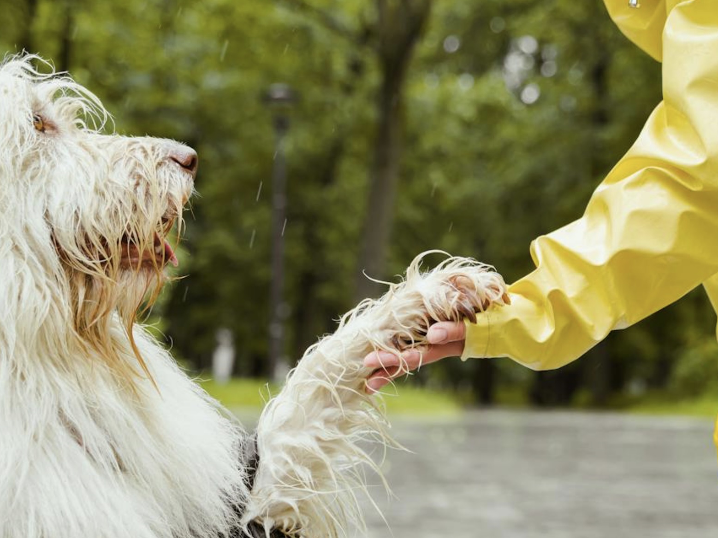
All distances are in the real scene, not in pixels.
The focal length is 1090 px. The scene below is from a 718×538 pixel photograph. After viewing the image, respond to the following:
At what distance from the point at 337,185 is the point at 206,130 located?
3.93m

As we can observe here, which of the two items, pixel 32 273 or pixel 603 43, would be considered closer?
pixel 32 273

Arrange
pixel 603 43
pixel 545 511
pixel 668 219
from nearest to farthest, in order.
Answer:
pixel 668 219 → pixel 545 511 → pixel 603 43

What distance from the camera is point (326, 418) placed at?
8.18 ft

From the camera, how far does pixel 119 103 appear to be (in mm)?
19395

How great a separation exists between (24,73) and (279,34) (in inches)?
754

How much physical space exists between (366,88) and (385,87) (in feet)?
22.1

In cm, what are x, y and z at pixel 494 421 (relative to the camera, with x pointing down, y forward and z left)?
(287, 2043, -255)

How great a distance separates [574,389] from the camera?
37.5 m

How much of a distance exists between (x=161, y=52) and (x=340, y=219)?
10470mm

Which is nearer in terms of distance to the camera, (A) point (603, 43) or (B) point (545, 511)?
(B) point (545, 511)

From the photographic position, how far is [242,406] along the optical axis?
18.6 meters

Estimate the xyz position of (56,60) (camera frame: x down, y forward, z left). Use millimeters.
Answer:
(-3167, 16472, 4591)

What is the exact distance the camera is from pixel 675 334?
30540mm

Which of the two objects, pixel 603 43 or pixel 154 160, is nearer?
pixel 154 160

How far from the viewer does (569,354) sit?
7.06ft

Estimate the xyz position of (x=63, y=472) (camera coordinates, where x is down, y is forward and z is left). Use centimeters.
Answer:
(41, 216, 59)

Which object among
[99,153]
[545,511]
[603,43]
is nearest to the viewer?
[99,153]

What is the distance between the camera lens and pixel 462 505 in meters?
8.89

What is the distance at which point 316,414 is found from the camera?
249cm

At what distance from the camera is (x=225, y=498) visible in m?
2.40

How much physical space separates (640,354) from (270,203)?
1301 centimetres

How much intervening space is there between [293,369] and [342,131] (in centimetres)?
2574
